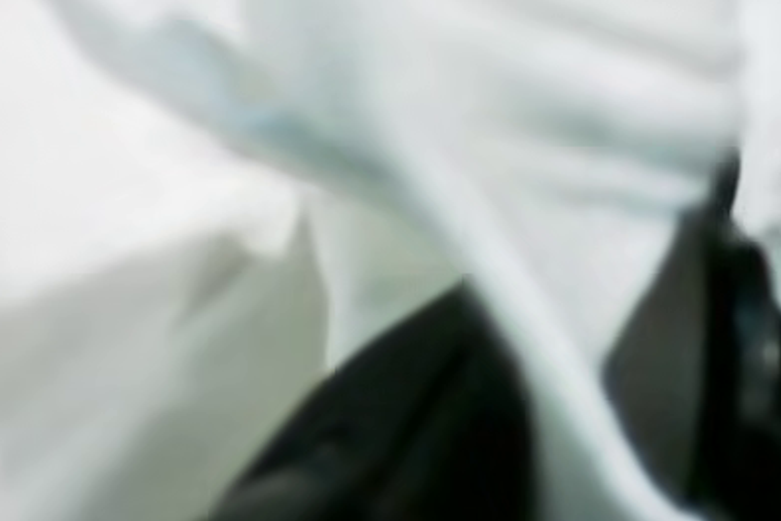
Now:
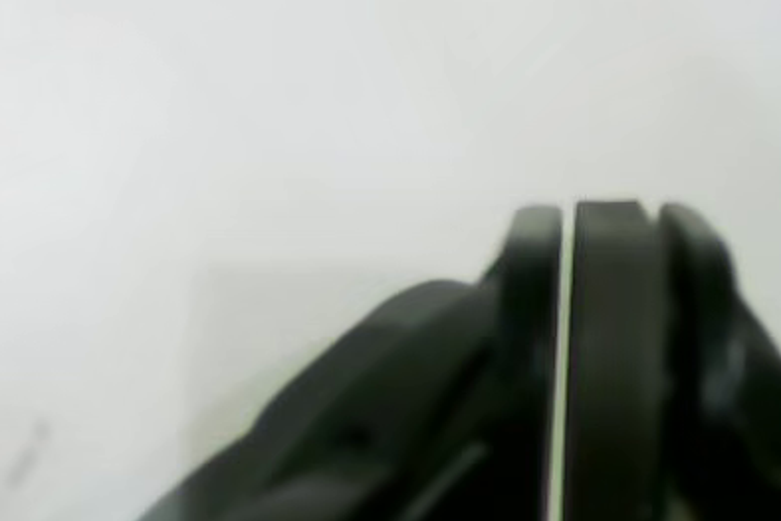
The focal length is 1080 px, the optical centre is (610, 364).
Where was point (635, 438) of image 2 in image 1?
moved
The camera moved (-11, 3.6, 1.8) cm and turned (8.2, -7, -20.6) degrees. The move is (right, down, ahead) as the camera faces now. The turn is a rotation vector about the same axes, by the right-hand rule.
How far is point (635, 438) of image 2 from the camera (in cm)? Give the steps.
Match in image 1: it moved, so can't triangulate
Depth by eye ≈ 9.7 cm
